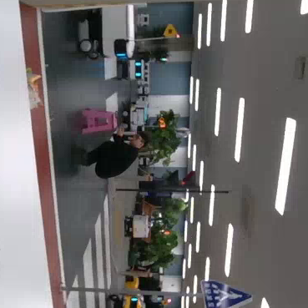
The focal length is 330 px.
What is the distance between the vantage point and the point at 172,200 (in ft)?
39.231

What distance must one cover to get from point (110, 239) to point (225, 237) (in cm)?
280.8

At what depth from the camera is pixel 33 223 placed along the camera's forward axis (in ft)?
1.961

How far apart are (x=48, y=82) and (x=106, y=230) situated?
14.053ft

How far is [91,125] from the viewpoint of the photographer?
473.0 centimetres

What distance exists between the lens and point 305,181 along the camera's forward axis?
12.682 feet

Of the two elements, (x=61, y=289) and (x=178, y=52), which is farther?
(x=178, y=52)

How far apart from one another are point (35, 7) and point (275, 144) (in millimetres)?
3595

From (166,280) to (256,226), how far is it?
7.281 metres

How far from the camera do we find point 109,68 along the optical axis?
7172 millimetres

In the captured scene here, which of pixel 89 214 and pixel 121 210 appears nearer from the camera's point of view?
pixel 89 214

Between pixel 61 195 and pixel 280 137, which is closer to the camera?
pixel 61 195

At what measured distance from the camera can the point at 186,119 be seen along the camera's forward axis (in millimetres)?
11182

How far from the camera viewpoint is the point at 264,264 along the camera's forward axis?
17.081 feet

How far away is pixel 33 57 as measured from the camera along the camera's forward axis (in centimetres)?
275.7

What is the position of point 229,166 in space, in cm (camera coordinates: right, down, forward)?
(171.4, 29.5, 774.1)

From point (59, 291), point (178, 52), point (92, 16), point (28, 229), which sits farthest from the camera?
point (178, 52)

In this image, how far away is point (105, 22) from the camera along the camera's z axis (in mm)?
4272

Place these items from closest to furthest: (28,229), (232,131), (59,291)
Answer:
(28,229) < (59,291) < (232,131)

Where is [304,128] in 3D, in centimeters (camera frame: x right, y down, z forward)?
(170.7, -29.2, 391.5)

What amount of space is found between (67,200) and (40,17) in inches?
79.25

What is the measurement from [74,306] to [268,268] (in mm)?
2912

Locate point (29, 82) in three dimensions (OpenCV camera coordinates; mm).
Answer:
(-763, -436, 1965)
